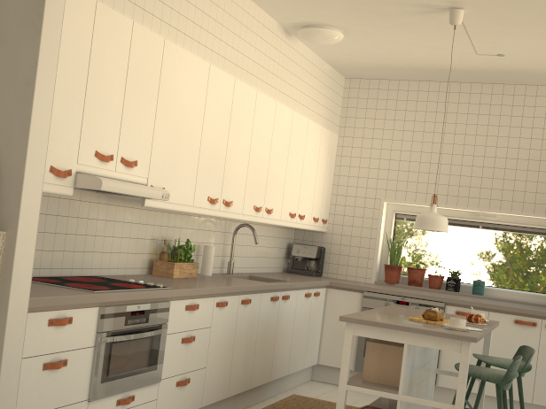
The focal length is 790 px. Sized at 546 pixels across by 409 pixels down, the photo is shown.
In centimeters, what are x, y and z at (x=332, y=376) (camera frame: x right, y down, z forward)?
(54, 156, 709)

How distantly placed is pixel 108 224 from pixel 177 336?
2.66 ft

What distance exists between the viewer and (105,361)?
3.74m

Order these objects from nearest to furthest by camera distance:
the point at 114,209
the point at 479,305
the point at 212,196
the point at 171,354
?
the point at 171,354
the point at 114,209
the point at 212,196
the point at 479,305

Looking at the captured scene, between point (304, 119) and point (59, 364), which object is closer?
point (59, 364)

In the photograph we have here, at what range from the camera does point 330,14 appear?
5.65 m

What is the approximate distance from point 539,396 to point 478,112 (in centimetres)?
258

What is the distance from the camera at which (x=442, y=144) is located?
7402 millimetres

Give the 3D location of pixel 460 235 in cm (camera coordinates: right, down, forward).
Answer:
(176, 30, 746)

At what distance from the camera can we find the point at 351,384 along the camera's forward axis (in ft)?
15.3

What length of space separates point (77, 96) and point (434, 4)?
8.40 ft

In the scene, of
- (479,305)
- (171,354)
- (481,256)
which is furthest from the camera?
(481,256)

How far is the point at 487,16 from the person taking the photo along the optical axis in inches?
208

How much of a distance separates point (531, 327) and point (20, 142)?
15.8 ft

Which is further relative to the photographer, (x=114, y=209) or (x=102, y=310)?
(x=114, y=209)

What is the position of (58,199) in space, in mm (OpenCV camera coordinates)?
(-1159, -26, 4206)

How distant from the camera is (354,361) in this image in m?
6.98

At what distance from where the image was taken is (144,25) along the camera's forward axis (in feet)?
13.9

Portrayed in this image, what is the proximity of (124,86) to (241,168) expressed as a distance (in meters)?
1.66

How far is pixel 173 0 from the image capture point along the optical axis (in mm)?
4512

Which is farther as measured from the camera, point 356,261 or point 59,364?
point 356,261

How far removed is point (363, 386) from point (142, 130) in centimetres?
196

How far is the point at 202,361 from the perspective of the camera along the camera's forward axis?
480 cm
